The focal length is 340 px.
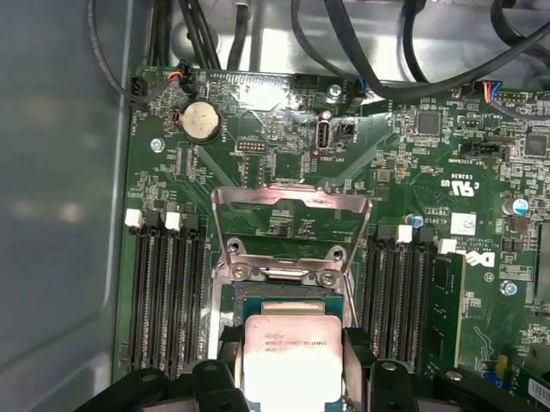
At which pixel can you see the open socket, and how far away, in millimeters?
(250, 296), 149 millimeters

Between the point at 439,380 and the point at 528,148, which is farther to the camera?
the point at 528,148

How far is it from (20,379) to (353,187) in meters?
0.167

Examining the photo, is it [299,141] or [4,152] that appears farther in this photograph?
[299,141]

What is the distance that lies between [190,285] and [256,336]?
0.058 meters

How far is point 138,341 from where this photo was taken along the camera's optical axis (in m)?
0.185

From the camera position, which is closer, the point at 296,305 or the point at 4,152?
the point at 4,152

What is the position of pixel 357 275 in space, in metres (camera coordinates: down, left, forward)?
(0.036, -0.045, 0.184)

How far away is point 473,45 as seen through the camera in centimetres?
19.7

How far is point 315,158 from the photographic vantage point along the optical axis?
0.609ft

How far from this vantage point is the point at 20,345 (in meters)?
0.122

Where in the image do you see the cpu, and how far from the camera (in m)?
(291, 363), 0.143 m

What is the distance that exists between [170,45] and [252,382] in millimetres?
191

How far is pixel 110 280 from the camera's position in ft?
0.599

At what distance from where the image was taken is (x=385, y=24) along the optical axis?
198 mm

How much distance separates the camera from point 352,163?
7.29 inches

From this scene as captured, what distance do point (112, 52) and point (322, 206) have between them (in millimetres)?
134

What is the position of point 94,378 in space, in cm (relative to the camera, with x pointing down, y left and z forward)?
(8.9, 9.6, 17.8)

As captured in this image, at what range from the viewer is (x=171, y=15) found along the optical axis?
0.204 m
